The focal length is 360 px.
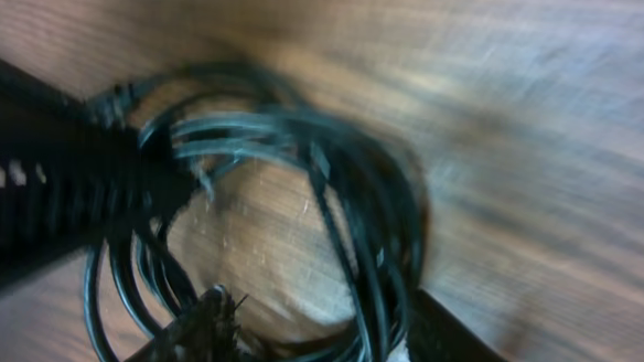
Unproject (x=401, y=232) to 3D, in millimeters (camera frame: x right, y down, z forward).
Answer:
(30, 19, 132)

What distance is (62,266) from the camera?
22.5cm

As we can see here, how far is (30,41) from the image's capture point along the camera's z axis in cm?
21.9

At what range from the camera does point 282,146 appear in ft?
0.456

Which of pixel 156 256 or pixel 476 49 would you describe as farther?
pixel 156 256

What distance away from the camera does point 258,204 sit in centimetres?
16.3

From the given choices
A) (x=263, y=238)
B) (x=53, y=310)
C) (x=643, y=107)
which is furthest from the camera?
(x=53, y=310)

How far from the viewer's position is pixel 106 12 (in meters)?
0.191

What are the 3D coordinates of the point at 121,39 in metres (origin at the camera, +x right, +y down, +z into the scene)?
(-0.106, -0.075, 0.189)

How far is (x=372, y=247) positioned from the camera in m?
0.130

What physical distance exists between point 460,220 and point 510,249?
0.75 inches

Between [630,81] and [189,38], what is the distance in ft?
0.572

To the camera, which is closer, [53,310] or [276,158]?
[276,158]

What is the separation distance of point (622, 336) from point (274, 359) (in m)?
0.134

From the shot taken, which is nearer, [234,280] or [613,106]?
[613,106]

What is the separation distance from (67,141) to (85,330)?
189mm

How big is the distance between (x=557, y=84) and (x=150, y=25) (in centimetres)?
18.2

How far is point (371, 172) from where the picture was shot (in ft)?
0.437

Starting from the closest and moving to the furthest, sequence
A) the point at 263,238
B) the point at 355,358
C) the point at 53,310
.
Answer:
the point at 355,358 → the point at 263,238 → the point at 53,310

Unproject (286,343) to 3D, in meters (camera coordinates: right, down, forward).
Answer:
(-0.016, 0.074, 0.164)

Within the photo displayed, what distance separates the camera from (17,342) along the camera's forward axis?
252 mm

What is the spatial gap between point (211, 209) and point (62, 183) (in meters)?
0.082

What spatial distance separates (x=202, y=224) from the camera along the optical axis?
17.7 centimetres
